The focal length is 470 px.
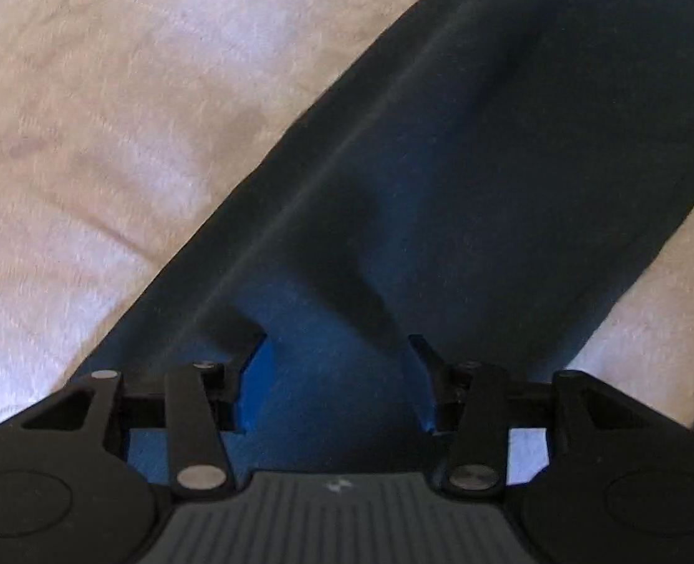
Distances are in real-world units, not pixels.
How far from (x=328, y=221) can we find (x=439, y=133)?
1.99 inches

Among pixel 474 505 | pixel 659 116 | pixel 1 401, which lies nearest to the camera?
pixel 474 505

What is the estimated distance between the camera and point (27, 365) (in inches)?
7.83

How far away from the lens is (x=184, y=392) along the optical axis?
8.8cm

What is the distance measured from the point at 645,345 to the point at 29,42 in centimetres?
39.8

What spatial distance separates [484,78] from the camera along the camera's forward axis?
6.16 inches

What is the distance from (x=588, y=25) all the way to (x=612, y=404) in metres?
0.162

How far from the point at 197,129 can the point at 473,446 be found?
187 millimetres

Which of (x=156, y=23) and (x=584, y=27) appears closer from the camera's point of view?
(x=584, y=27)

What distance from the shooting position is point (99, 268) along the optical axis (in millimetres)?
199

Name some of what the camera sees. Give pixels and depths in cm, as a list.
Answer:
- pink sheet (98, 83): 21.6 cm
- dark garment (535, 96): 16.0 cm

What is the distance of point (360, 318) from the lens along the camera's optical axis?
15.8 centimetres

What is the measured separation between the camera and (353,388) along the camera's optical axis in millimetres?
159

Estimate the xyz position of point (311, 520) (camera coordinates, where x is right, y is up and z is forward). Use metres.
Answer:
(-0.005, -0.031, 0.054)

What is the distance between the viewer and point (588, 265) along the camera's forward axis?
15.9 cm

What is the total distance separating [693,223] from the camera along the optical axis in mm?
158

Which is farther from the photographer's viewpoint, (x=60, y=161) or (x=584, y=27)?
(x=60, y=161)

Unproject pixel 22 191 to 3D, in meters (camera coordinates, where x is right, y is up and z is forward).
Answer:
(-0.186, 0.047, 0.214)
